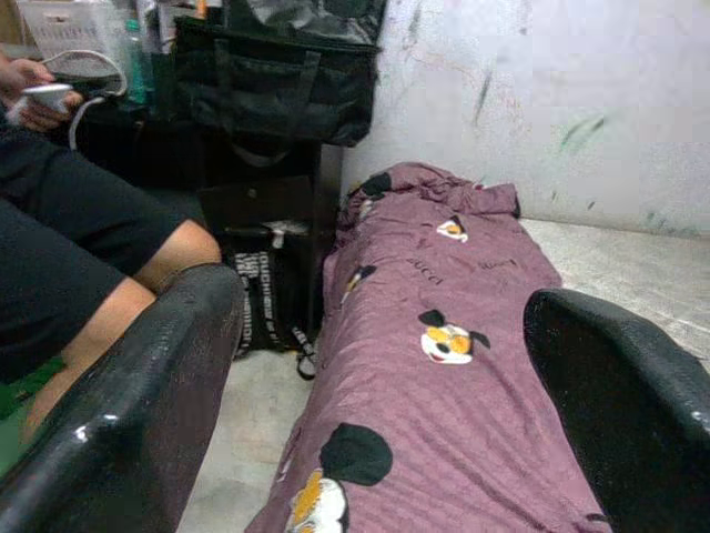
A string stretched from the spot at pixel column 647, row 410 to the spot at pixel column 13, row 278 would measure 641 mm.
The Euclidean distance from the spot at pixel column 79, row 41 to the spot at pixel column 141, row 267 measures 751 mm.
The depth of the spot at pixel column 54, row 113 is 720 mm.
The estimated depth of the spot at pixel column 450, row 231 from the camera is 1119 mm.
